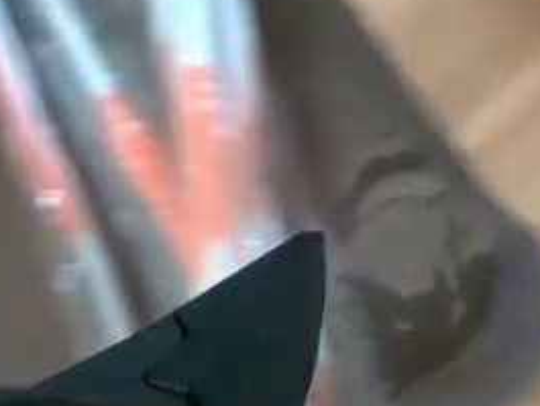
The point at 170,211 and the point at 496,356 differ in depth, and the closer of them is the point at 170,211.
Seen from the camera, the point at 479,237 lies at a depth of 0.215 metres.
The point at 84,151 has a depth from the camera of 0.184 metres.
